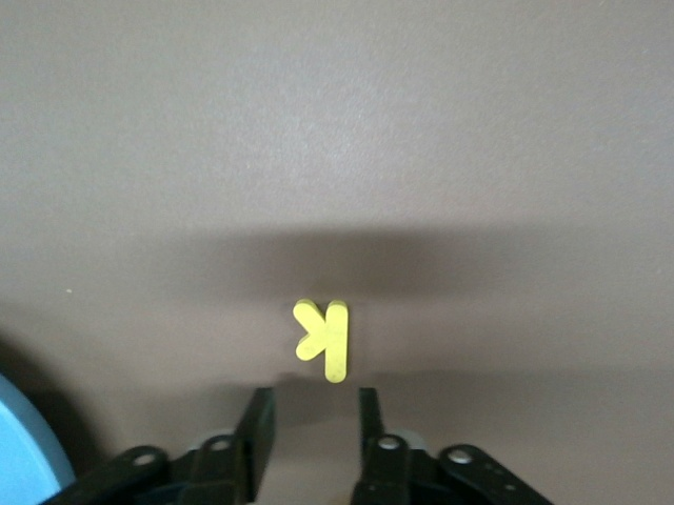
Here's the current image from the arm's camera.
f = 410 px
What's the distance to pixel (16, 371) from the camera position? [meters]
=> 0.175 m
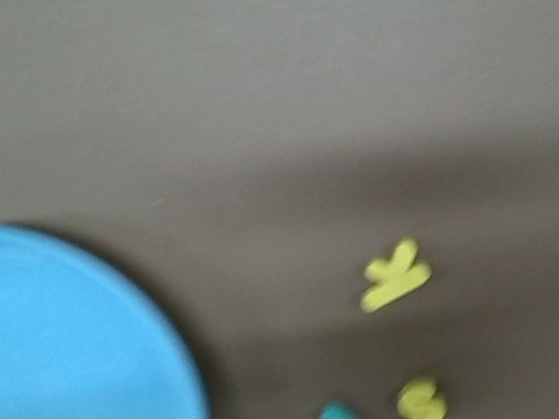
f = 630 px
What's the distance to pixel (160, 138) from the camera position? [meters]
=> 0.300 m
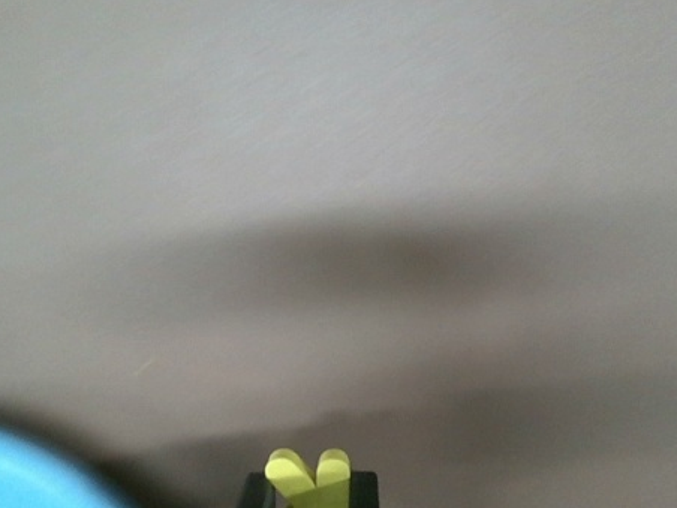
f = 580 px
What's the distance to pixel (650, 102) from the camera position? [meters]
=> 0.182 m
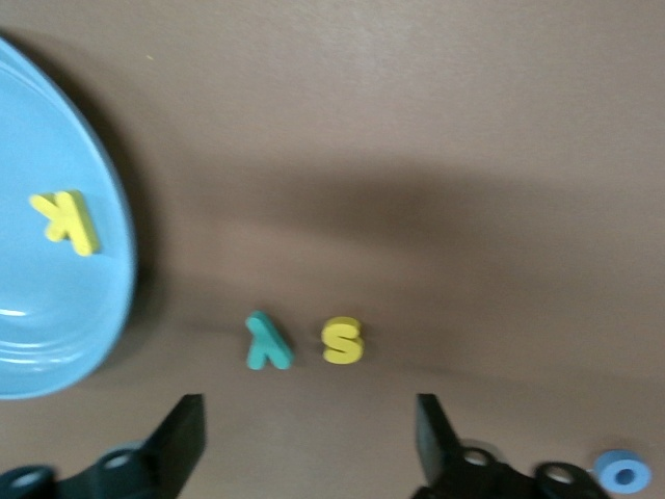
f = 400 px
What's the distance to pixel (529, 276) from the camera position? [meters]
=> 0.195 m
